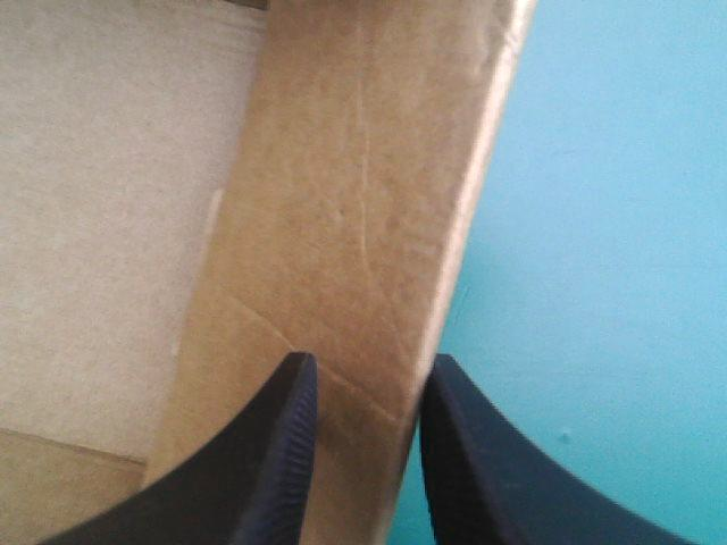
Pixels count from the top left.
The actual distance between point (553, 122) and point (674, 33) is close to 0.046 meters.
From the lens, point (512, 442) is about 0.085 meters away.
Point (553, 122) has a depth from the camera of 0.193 meters.
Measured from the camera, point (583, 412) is 0.209 meters away.
